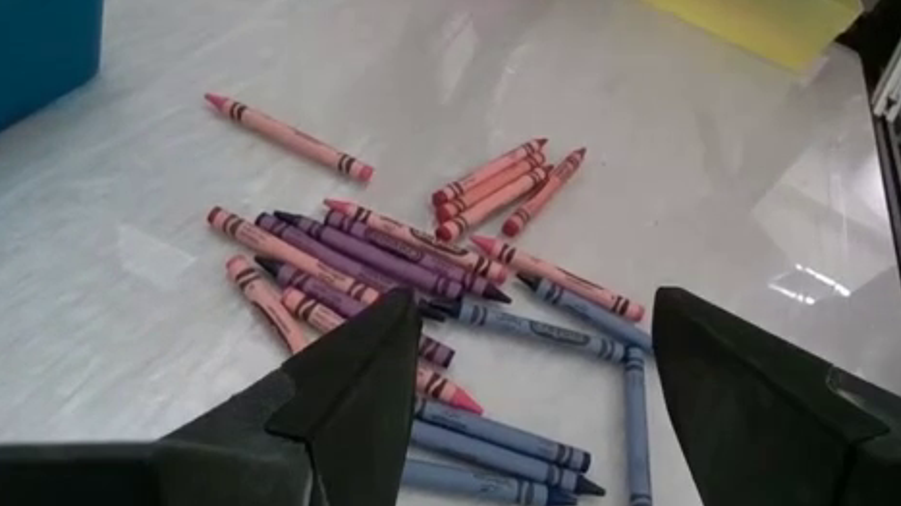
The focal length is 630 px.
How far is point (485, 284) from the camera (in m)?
0.286
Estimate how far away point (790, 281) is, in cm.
36.8
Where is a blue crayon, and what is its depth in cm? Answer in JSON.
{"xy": [458, 420], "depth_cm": 23.6}
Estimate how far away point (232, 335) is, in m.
0.243
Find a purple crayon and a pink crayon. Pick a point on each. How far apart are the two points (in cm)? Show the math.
Purple crayon: at (469, 281), depth ≈ 28.5 cm
Pink crayon: at (276, 130), depth ≈ 31.3 cm
Difference in the image plane ≈ 12.1 cm
Depth difference = 31.3 - 28.5 = 2.8 cm
Total distance = √(difference in the image plane² + depth difference²) = √(12.1² + 2.8²) = 12.4 cm
